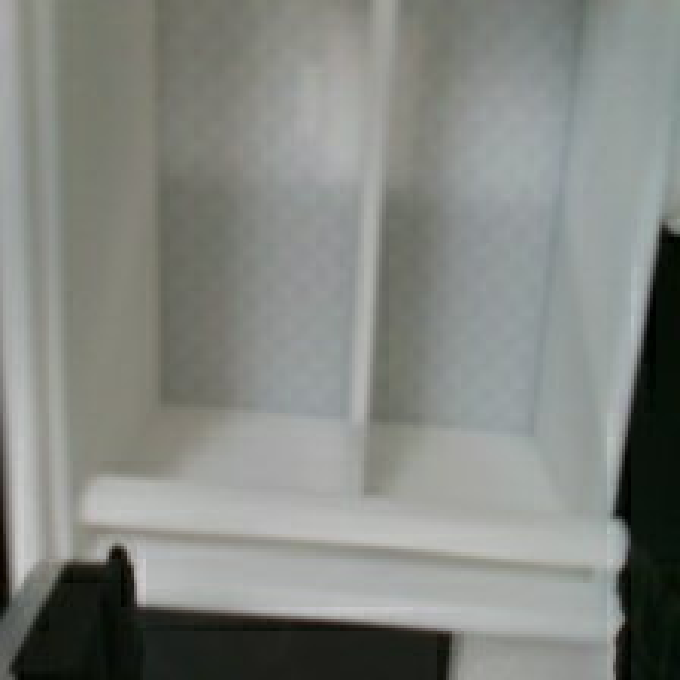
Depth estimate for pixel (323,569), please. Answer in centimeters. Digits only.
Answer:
10.9
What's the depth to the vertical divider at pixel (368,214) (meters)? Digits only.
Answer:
0.149
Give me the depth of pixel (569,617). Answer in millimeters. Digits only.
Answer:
109
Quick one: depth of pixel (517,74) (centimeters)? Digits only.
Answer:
14.2
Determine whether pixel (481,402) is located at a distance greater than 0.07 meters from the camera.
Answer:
yes
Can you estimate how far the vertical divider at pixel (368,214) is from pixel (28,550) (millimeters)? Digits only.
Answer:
100
